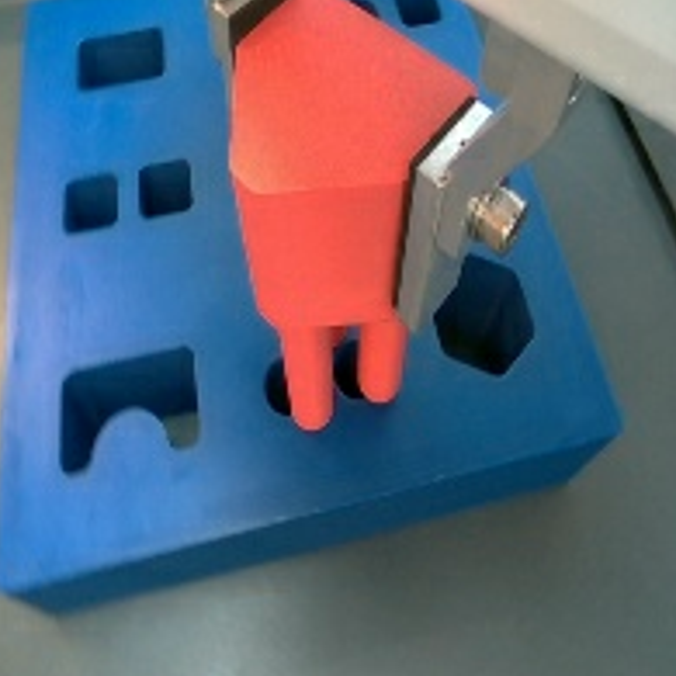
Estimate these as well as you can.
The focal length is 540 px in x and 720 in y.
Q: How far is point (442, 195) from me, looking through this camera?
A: The depth of point (442, 195) is 10.8 centimeters.
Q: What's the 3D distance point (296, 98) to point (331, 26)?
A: Taking depth into account, point (296, 98) and point (331, 26) are 2.2 centimeters apart.
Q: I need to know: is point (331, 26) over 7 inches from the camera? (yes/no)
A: no
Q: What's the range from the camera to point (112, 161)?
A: Relative to the camera, point (112, 161) sits at a depth of 23.7 centimeters.
